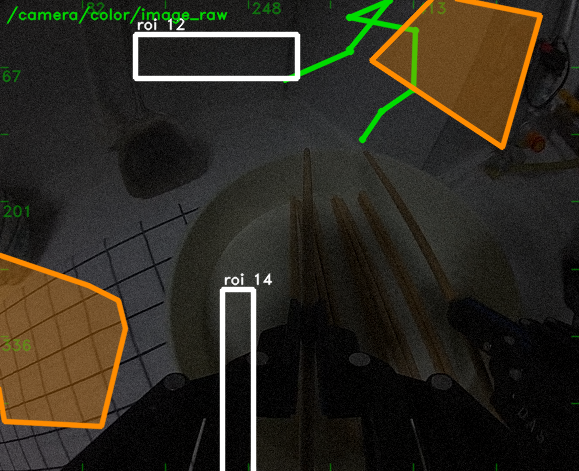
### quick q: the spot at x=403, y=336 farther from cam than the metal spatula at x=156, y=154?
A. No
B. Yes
A

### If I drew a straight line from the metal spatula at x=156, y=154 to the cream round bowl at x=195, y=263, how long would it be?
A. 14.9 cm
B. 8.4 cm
A

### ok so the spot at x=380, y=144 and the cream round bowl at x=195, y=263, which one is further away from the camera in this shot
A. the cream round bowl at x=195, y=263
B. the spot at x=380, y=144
B

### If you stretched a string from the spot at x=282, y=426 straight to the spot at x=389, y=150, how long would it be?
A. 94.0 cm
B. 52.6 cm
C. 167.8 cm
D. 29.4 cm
D

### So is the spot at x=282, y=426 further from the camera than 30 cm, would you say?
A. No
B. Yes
A

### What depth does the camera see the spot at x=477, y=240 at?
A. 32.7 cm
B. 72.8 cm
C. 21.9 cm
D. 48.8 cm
C

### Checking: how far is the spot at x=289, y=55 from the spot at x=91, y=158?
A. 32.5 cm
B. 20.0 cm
A

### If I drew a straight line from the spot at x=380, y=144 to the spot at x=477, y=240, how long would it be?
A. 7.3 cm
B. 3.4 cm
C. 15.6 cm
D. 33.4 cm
C

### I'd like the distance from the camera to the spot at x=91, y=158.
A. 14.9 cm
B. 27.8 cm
B

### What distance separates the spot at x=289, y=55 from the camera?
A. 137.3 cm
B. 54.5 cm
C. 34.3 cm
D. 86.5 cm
C

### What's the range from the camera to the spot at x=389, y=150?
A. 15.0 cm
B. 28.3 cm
B

